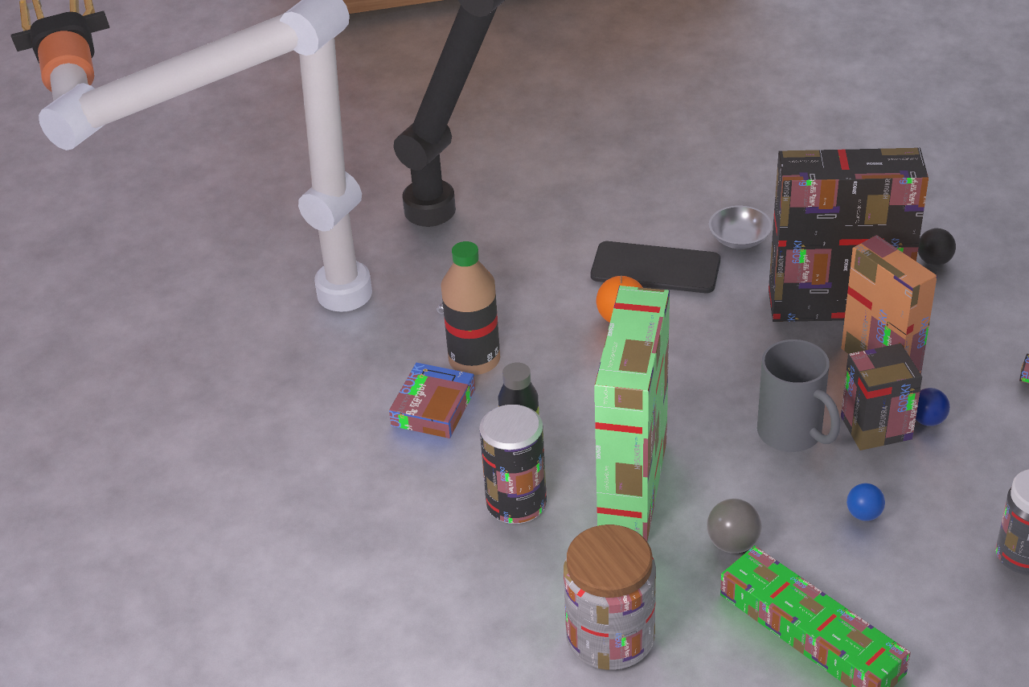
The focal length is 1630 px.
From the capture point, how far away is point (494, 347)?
1918mm

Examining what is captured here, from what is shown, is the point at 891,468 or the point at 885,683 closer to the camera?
the point at 885,683

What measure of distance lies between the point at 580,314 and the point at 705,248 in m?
0.203

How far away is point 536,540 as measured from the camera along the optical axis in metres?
1.730

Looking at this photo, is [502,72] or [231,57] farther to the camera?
[502,72]

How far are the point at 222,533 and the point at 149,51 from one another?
1029 mm

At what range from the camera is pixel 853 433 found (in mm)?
1815

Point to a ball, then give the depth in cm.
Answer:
[932,407], 180.0 cm

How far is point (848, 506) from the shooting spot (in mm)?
1719

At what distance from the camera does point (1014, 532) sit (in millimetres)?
1630

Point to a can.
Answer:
(514, 463)

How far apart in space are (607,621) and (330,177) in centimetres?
65.5

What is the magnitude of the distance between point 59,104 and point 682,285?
30.28 inches

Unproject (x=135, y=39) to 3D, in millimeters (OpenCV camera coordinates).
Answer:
(-592, -474, 2539)

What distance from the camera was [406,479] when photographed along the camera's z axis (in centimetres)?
180.6

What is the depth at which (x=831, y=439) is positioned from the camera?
176.5cm

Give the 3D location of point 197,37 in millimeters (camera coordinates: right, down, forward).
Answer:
(-495, -477, 2535)

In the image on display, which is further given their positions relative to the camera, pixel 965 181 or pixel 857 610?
pixel 965 181

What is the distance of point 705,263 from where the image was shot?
2049 millimetres
